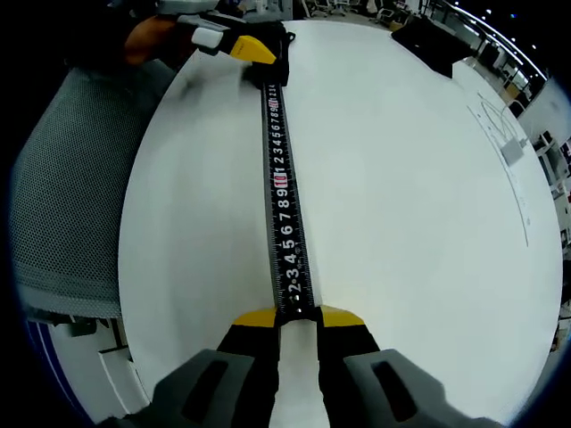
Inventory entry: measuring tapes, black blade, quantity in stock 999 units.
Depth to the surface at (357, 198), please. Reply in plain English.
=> Seen from the camera, the surface at (357, 198) lies at a depth of 14.9 cm.
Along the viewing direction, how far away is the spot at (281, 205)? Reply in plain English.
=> The spot at (281, 205) appears at a camera distance of 13.2 cm.
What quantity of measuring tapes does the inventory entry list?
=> The entry lists 999 units.
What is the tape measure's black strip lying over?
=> A white table
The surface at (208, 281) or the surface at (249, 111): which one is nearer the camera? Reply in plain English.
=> When the surface at (208, 281) and the surface at (249, 111) are compared by distance to the camera, the closer is the surface at (208, 281).
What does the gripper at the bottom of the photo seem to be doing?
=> Pulling out a tape measure
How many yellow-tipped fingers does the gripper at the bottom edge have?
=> It has two yellow-tipped fingers.
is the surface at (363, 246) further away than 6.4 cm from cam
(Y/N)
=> Y
